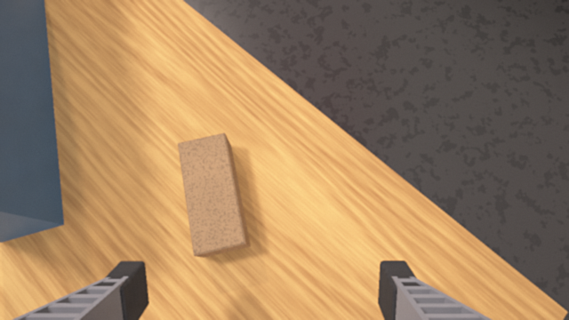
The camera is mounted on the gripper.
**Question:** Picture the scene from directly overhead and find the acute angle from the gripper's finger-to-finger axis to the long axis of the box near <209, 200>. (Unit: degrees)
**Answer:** 77

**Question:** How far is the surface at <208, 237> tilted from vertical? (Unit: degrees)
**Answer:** 90

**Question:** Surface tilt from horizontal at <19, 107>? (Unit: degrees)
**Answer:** 90

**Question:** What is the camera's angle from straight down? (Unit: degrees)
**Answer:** 18

